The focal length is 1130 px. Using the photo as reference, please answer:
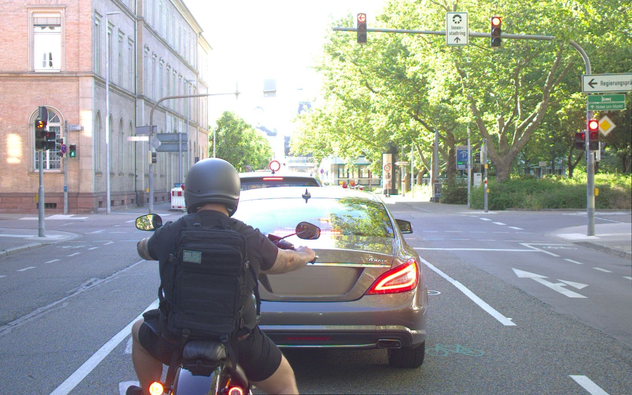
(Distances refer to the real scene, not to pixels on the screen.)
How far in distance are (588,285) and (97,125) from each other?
1359 inches

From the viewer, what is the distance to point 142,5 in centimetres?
5980

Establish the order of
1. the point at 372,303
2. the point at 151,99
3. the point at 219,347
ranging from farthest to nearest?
1. the point at 151,99
2. the point at 372,303
3. the point at 219,347

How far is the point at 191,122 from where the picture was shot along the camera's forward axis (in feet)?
260

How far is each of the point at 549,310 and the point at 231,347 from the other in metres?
9.15

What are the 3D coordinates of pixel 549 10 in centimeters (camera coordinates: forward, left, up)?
(4919, -1027, 794)

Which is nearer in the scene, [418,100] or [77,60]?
[77,60]

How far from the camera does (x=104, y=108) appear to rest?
48.9m

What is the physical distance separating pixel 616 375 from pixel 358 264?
7.92ft

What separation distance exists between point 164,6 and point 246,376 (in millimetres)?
63188

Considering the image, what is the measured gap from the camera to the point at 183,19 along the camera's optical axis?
250ft

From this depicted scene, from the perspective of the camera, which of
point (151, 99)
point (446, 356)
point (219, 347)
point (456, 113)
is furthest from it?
point (456, 113)

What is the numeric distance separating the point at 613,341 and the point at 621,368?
1586 millimetres

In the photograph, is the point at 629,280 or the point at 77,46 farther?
the point at 77,46

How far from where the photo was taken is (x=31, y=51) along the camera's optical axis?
48.3m

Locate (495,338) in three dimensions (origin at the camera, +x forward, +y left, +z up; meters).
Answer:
(10.85, -1.75, -1.38)

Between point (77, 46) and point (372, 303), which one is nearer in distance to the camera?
point (372, 303)

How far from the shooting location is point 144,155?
59979mm

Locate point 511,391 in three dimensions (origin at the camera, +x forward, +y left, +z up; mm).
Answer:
(8211, -1436, -1434)

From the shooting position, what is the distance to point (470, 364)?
30.6ft

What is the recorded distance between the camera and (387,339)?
7902 mm

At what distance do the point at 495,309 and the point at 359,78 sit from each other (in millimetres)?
62615

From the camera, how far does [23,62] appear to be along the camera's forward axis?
4824cm
